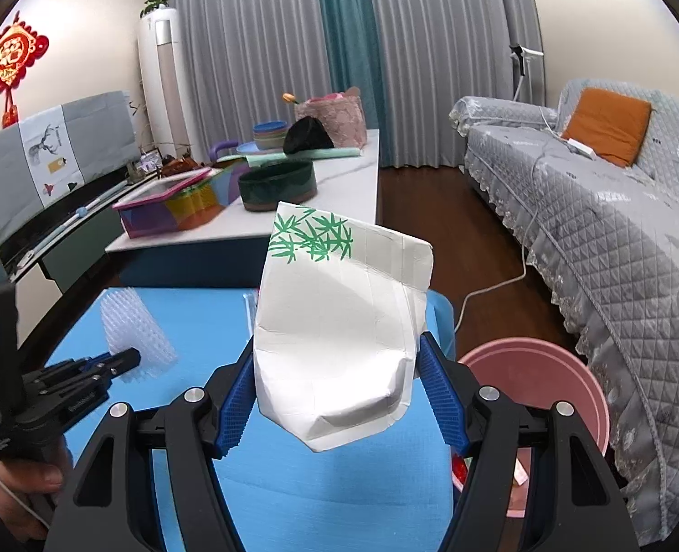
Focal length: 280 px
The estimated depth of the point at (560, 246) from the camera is 0.6 metres.
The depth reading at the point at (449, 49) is 1.4 metres.
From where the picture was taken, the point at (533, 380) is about 0.3 metres away.
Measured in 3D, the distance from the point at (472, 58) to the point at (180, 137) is 2.3 metres.
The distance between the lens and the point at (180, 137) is 1.6 metres.
